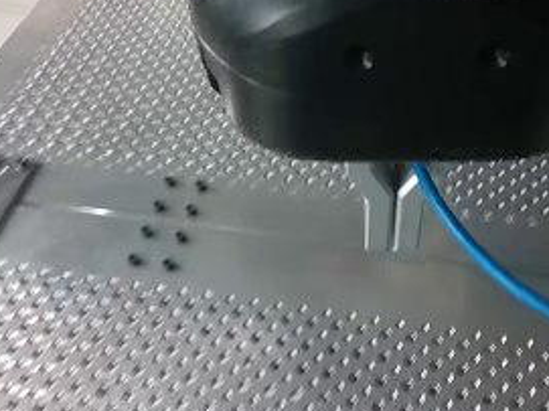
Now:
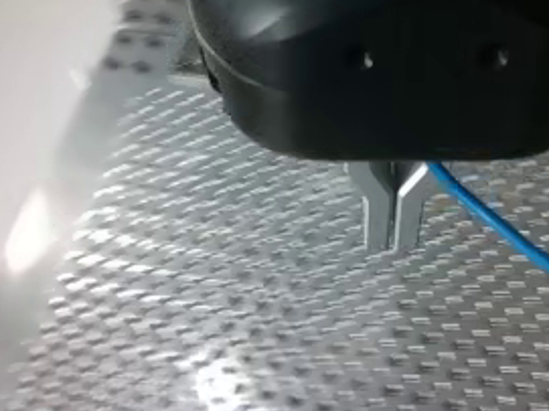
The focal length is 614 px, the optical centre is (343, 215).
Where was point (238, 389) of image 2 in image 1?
out of view
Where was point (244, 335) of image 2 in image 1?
out of view
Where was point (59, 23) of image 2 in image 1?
out of view
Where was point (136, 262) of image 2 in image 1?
out of view
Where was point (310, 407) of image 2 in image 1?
out of view
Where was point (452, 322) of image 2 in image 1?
out of view
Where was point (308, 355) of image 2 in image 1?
out of view
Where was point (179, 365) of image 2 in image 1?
out of view
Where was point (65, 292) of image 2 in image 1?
out of view
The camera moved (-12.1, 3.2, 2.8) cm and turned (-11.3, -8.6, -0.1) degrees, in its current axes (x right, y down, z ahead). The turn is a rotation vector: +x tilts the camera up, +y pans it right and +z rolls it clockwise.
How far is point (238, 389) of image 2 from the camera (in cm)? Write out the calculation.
Same point in image 1: out of view, so can't triangulate
Depth by eye ≈ 41.1 cm
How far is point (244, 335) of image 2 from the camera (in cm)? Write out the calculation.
Same point in image 1: out of view, so can't triangulate
Depth by eye ≈ 42.9 cm
